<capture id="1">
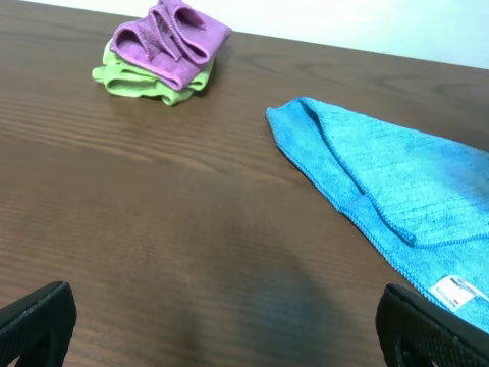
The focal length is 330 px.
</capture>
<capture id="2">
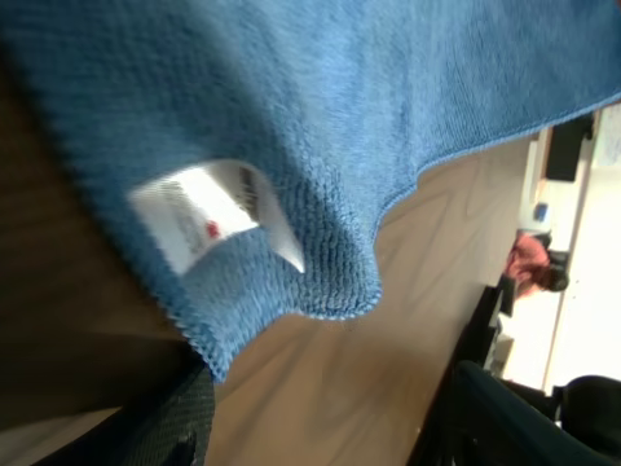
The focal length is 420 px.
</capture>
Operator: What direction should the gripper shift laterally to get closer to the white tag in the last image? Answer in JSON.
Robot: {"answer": "left"}
